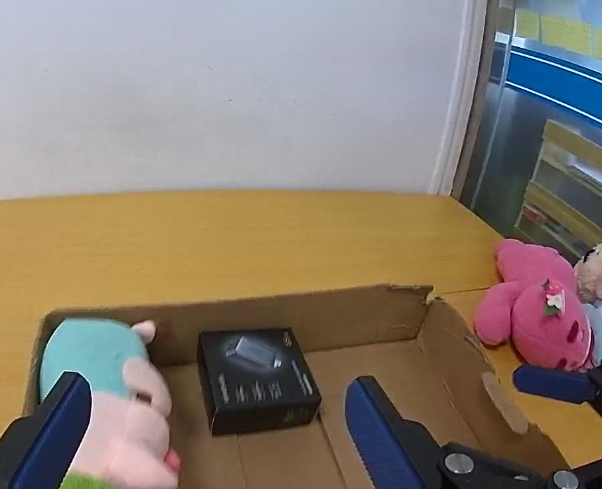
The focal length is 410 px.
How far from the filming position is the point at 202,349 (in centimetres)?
37.7

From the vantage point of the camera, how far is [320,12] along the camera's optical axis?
727 millimetres

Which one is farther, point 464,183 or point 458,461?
point 464,183

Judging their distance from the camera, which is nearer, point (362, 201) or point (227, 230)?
point (227, 230)

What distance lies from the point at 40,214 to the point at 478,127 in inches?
40.91

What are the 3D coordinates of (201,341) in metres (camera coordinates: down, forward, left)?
(0.095, 0.383, 0.096)

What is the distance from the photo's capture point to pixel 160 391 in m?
0.279

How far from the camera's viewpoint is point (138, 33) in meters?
0.622

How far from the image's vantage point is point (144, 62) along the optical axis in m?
0.653

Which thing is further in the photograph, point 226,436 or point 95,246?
point 95,246

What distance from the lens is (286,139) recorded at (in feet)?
2.763

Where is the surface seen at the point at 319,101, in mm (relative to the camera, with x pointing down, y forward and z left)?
(-299, 827, -48)

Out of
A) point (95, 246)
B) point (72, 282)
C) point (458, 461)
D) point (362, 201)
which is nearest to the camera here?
point (458, 461)

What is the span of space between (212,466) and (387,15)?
2.866 feet

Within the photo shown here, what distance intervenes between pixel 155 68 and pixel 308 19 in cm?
31.5

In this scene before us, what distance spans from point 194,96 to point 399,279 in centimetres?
49.5

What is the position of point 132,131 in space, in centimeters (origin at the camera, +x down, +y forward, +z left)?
(-22.1, 70.9, 31.2)

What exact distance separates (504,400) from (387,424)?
0.346 metres

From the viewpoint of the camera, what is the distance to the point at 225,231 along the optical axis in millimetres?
677

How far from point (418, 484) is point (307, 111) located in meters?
0.824

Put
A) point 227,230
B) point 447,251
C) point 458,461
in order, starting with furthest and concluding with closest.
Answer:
point 447,251, point 227,230, point 458,461

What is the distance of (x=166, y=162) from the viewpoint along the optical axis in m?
0.769

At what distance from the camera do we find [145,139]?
0.728 metres
